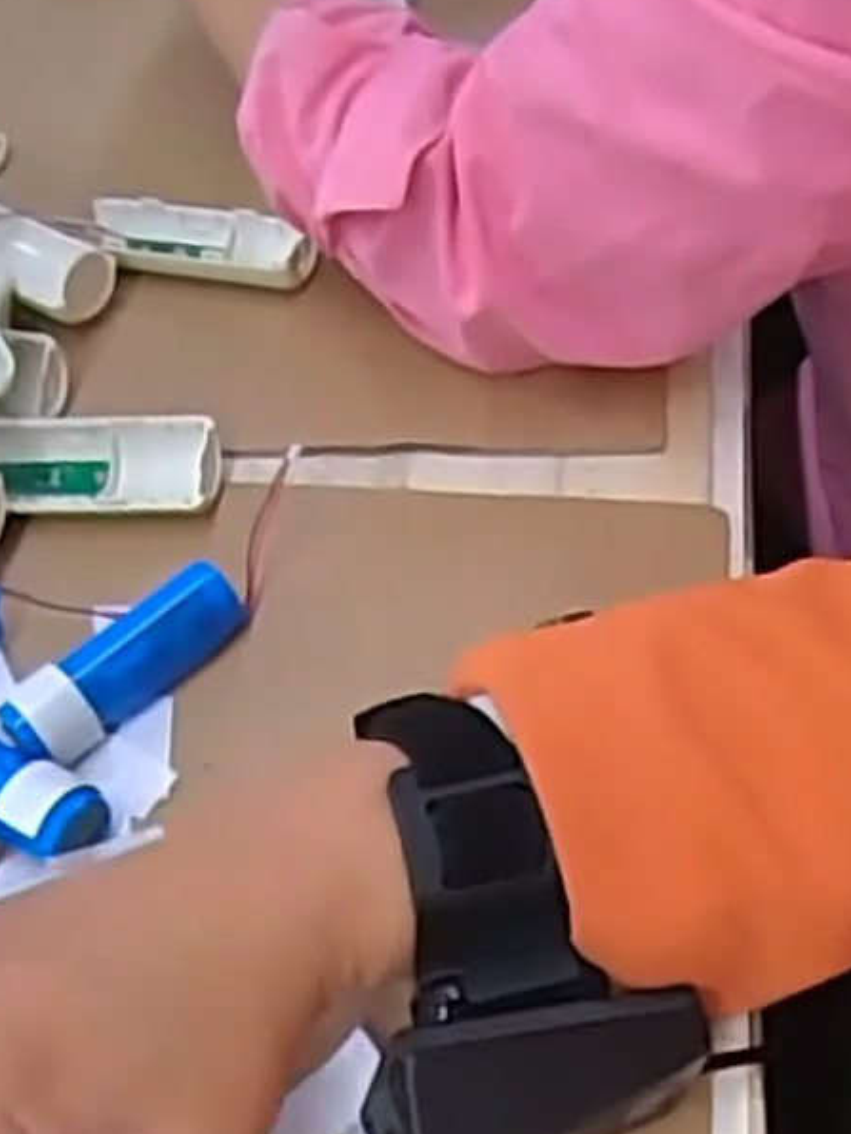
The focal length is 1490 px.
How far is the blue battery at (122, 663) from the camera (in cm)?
42.0
